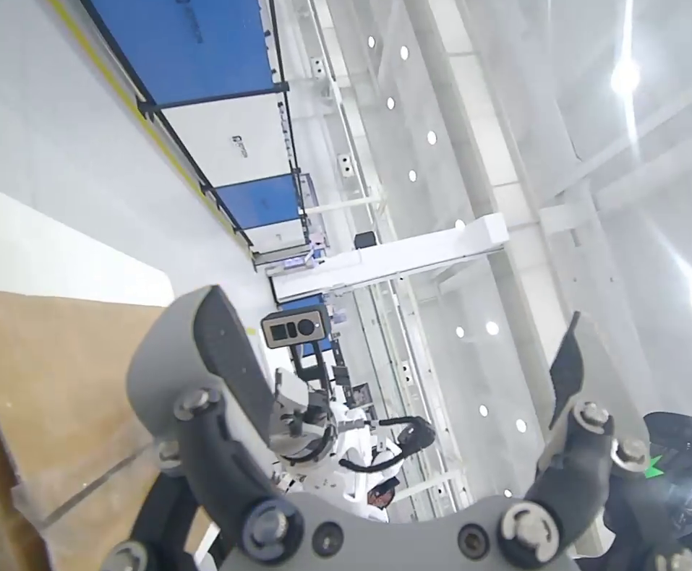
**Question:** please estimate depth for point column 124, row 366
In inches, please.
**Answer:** 11.4

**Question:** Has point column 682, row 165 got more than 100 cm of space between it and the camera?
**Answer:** yes

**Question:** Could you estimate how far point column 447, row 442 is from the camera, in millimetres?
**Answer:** 6838

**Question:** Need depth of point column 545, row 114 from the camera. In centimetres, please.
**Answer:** 421.7

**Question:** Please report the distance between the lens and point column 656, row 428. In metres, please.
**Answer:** 0.472

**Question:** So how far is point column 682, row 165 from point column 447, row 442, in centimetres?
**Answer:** 609.4

